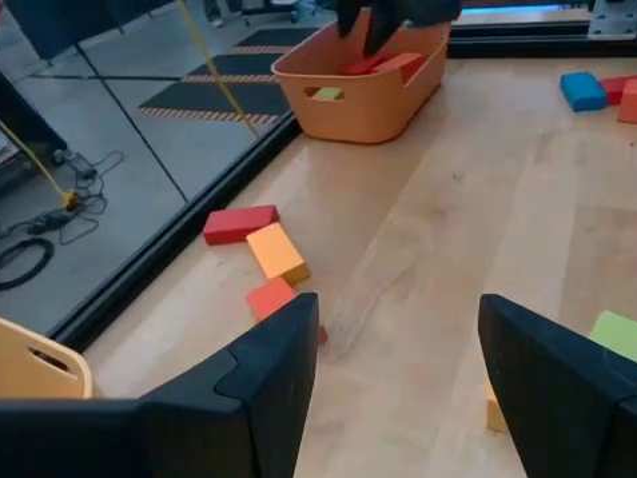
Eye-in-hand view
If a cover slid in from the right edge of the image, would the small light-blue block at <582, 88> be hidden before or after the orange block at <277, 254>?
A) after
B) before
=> B)
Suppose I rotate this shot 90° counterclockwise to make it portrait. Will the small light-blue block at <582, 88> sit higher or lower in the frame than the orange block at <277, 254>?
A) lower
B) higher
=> B)
